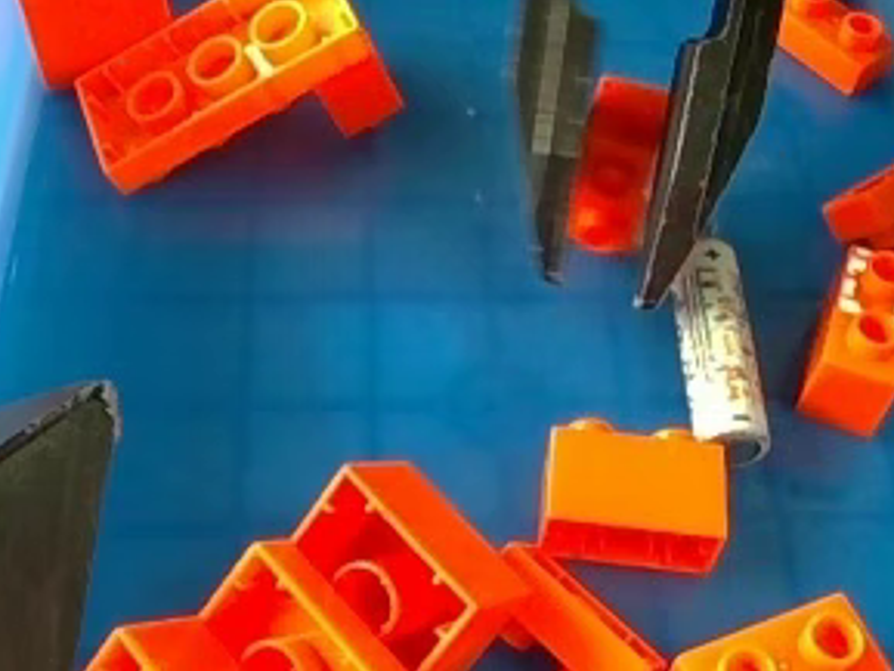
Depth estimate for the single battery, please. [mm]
221 mm.

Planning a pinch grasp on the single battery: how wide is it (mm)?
14 mm.

